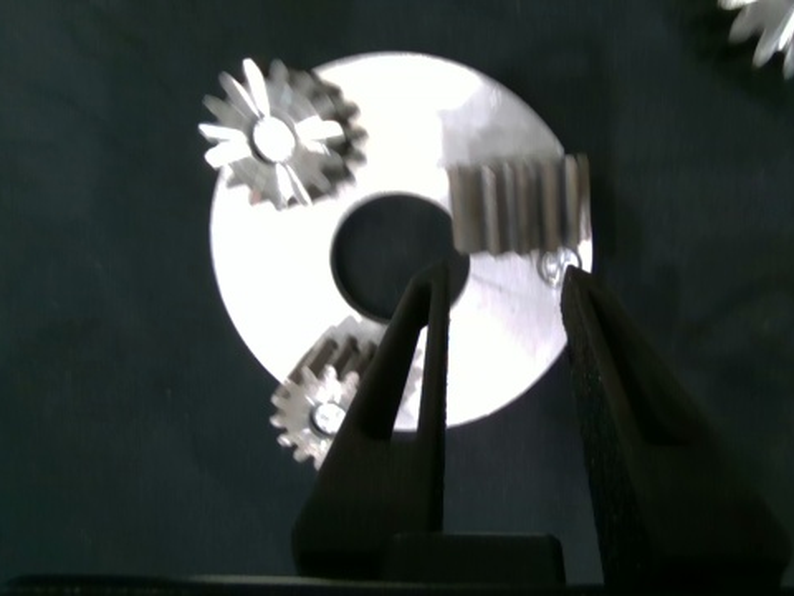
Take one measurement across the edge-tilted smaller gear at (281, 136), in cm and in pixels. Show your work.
Actual size ≈ 4.2 cm
Edges: (218, 97), (346, 176)
Size in pixels = √((346 − 218)² + (176 − 97)²) = 150 px
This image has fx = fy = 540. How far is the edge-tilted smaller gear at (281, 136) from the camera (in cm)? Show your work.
Distance from the camera = focal length × actual size / size in pixels = 540 × 4.2 / 150 = 15.1 cm
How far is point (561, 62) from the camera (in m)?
0.18
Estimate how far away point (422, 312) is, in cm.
11.1
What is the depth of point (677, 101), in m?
0.18
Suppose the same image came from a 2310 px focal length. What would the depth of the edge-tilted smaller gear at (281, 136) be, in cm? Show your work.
Distance from the camera = focal length × actual size / size in pixels = 2310 × 4.2 / 150 = 64.7 cm
